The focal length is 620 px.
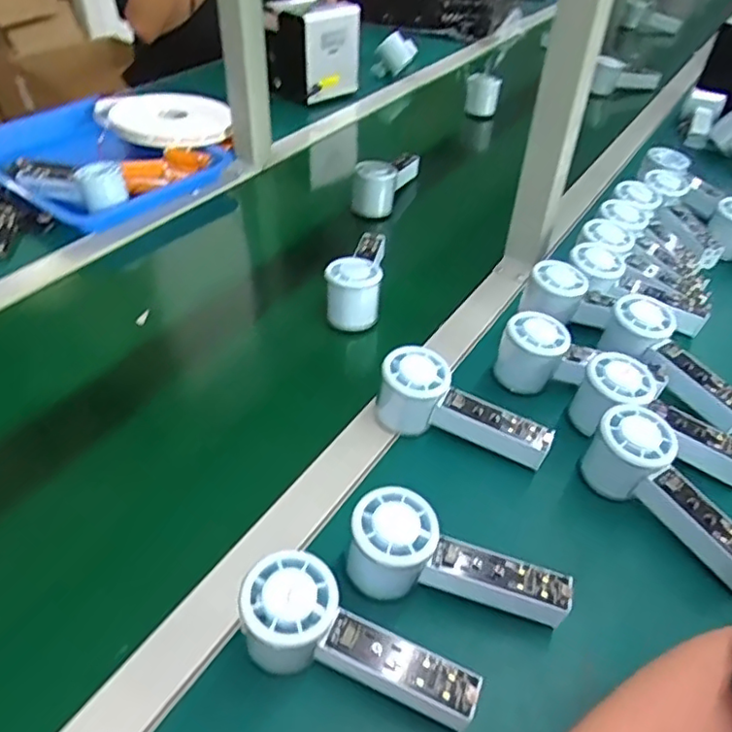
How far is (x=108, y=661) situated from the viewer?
3.726 feet

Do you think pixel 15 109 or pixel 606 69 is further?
pixel 15 109

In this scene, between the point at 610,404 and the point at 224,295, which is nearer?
the point at 610,404

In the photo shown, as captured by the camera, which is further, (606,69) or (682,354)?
(606,69)

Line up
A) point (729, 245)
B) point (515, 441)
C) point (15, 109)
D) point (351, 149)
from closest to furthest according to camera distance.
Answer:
point (515, 441) → point (729, 245) → point (351, 149) → point (15, 109)

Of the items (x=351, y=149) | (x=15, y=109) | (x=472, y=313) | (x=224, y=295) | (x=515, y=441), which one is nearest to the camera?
(x=515, y=441)

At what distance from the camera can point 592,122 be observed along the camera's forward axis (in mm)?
1321

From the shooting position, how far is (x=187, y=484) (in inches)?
47.19

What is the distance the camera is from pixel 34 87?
7.472 ft

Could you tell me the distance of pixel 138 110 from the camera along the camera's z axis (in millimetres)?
926

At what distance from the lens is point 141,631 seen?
116.9 centimetres

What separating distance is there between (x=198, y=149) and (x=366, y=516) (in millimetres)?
623

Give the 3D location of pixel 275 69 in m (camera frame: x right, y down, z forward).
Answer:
(-0.162, -0.529, 1.099)

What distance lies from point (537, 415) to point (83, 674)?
99.0 centimetres

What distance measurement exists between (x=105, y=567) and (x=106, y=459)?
205mm

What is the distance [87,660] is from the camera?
1.125 m

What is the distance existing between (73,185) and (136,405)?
0.479 metres

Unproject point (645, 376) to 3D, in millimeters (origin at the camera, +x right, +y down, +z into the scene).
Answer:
(243, 9, 536)

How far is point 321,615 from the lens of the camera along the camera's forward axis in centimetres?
36.8

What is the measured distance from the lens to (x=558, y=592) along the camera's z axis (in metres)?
0.411

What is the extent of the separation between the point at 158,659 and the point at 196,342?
2.613 feet

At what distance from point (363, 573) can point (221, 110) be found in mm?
740

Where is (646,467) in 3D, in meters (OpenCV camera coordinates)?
(0.212, 0.077, 0.467)
